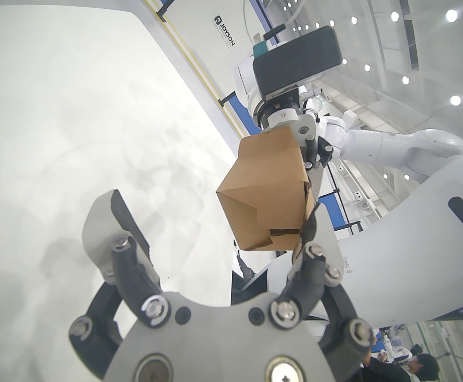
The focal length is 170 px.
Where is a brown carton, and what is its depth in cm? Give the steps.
Position in the image: (264, 195)
Endpoints: (222, 206), (308, 182)
Size in pixels = √((308 − 222)² + (206 − 182)²) = 89 px
Actual size ≈ 7.7 cm
Depth = focal length × actual size / size in pixels = 170 × 7.7 / 89 = 14.7 cm
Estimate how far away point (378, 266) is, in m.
0.34
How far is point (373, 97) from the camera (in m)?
4.54
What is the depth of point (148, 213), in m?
0.28
